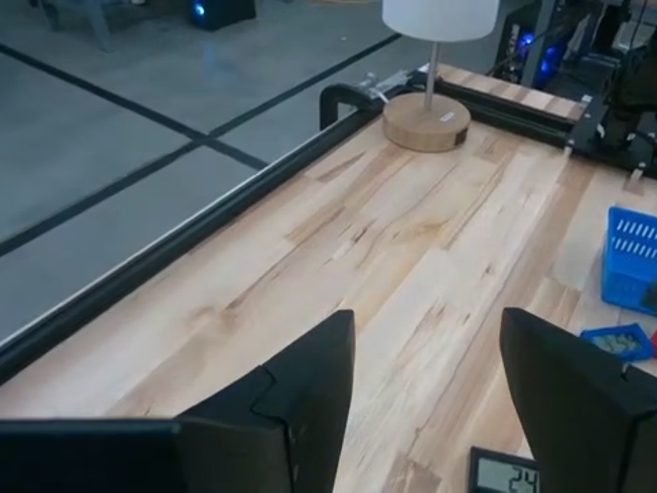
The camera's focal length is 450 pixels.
Q: Looking at a transparency of this image from its reverse side, is the black clock to the left or right?
A: left
Q: The black clock would end up on which side, left or right, if the picture were turned through 180°?
A: left
